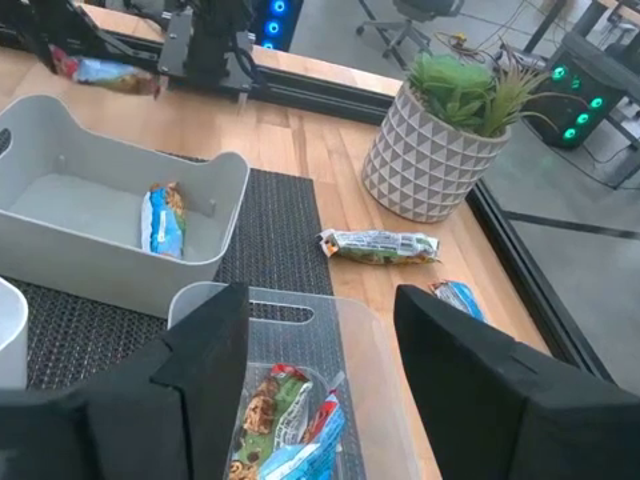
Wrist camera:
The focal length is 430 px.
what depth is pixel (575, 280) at 2.20 m
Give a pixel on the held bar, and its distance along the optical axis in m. (103, 74), 0.41 m
